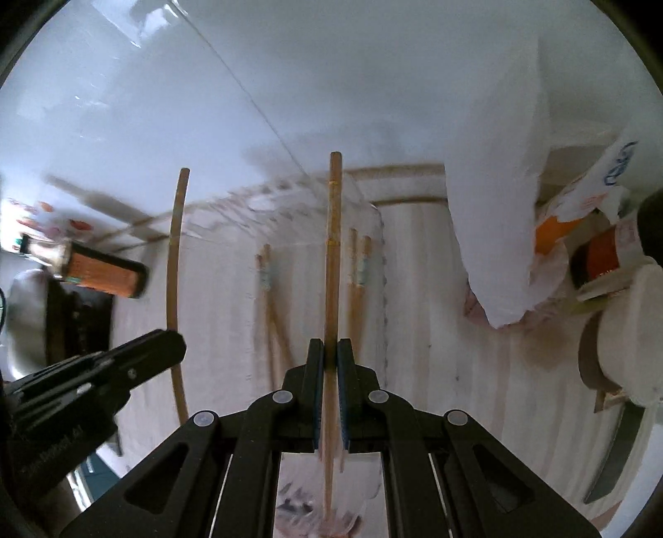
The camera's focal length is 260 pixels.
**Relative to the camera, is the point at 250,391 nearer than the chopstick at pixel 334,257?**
No

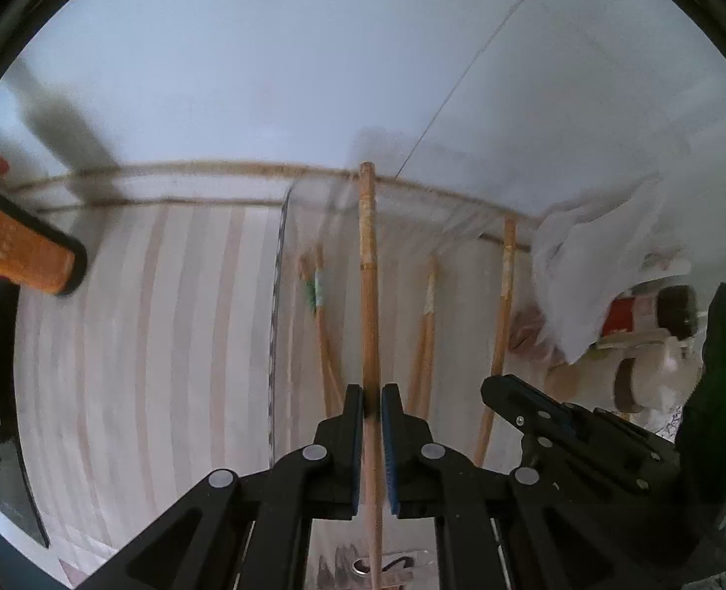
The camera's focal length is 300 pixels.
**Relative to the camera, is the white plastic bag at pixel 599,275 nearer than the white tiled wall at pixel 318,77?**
No

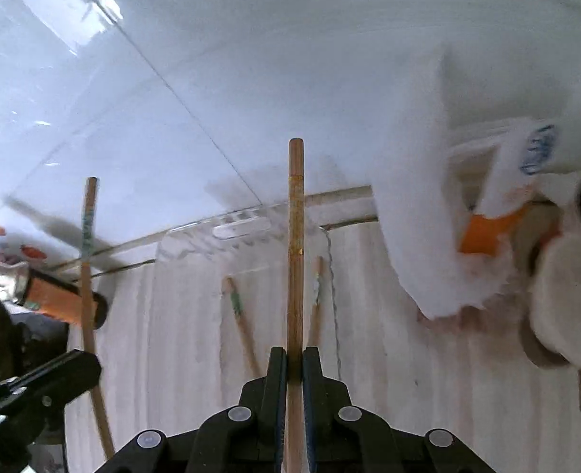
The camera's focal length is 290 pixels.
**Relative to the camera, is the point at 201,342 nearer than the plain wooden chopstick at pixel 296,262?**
No

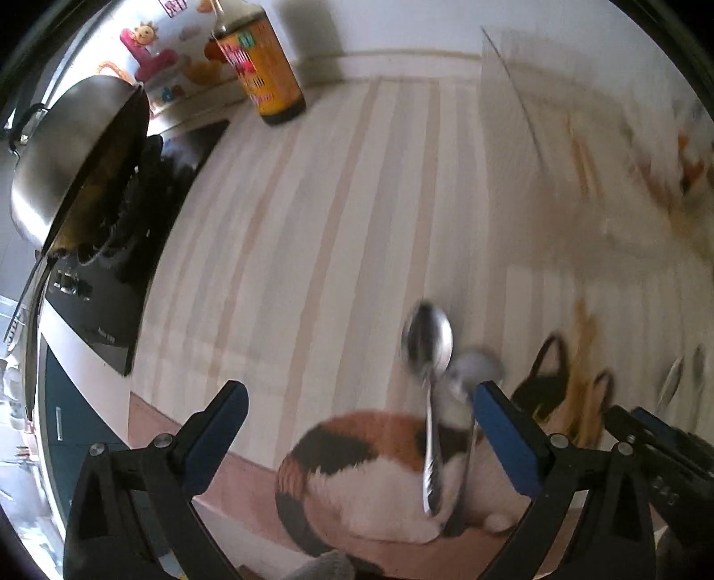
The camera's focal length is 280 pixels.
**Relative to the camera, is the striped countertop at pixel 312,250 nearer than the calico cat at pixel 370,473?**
No

